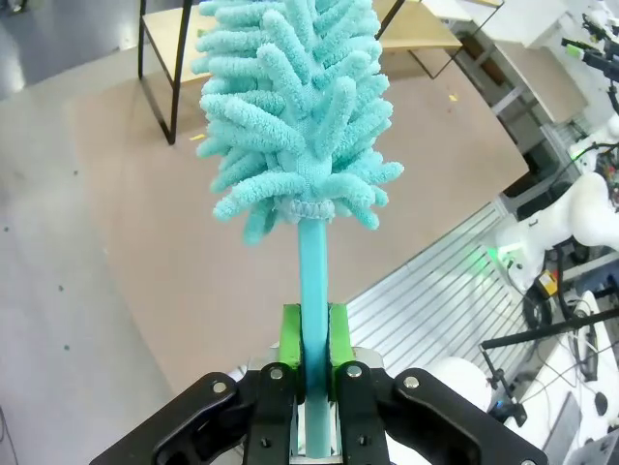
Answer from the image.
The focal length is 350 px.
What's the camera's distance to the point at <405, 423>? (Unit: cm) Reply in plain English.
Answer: The estimated depth of the point at <405, 423> from the camera is 9.6 centimetres.
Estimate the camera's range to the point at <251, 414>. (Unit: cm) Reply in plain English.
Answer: The distance from the camera to the point at <251, 414> is 9.7 centimetres.
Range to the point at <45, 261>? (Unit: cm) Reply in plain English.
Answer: From the viewpoint of this photo, the point at <45, 261> is 114.6 centimetres away.
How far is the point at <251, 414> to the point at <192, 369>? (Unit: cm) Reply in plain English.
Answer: The distance of the point at <251, 414> from the point at <192, 369> is about 44.5 centimetres.
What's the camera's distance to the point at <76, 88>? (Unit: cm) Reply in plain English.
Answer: The point at <76, 88> is at a depth of 142.9 centimetres.
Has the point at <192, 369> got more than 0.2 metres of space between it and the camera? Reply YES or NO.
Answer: YES
